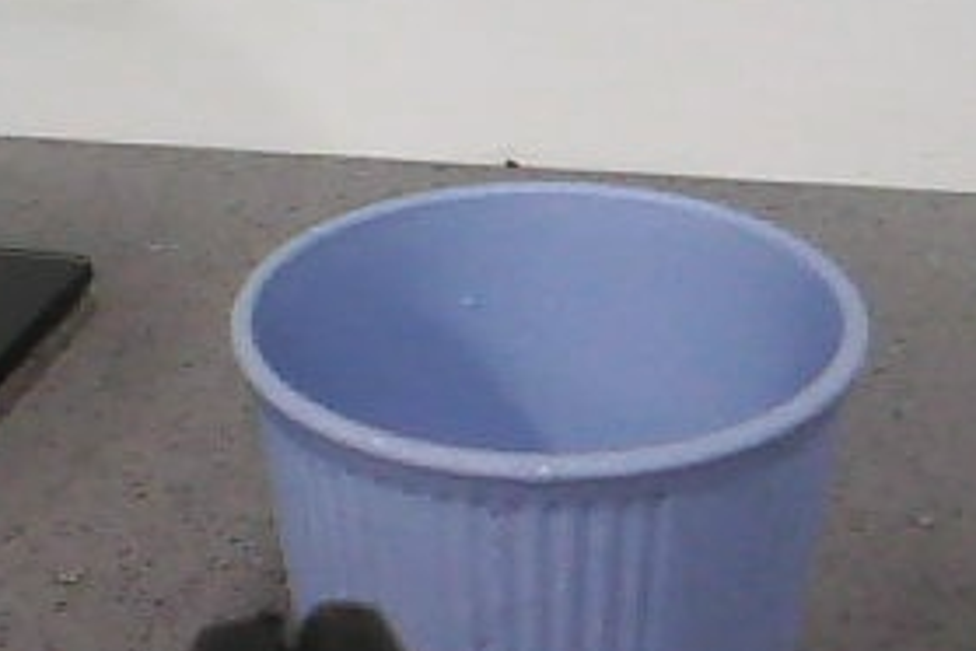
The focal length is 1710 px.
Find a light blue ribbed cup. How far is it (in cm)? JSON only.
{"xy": [550, 523], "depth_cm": 19.4}
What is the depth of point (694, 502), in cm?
19.4
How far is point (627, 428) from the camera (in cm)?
26.5
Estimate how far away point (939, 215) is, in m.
0.492
